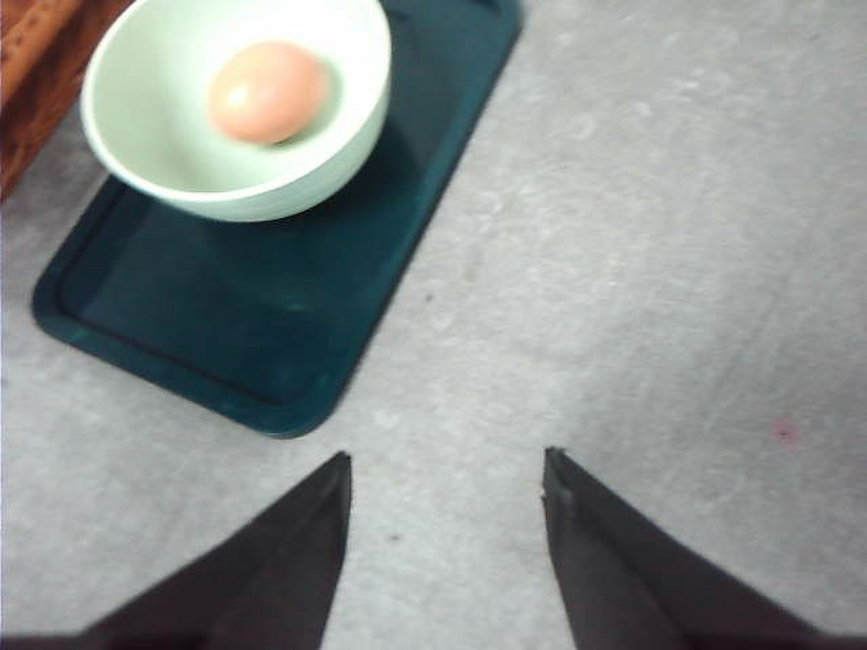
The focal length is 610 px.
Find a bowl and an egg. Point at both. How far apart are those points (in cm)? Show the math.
Bowl: pixel (155, 64), depth ~ 28.0 cm
Egg: pixel (266, 95), depth ~ 28.0 cm
Offset across the image ~ 5.2 cm
Depth offset = 28.0 - 28.0 = 0.0 cm
Distance = sqrt(offset across the image**2 + depth offset**2) = sqrt(5.2**2 + 0.0**2) = 5.2 cm
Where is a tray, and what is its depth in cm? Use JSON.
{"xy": [248, 318], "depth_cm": 28.7}
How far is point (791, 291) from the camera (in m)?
0.270
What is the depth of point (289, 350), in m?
0.280
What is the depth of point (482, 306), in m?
0.282
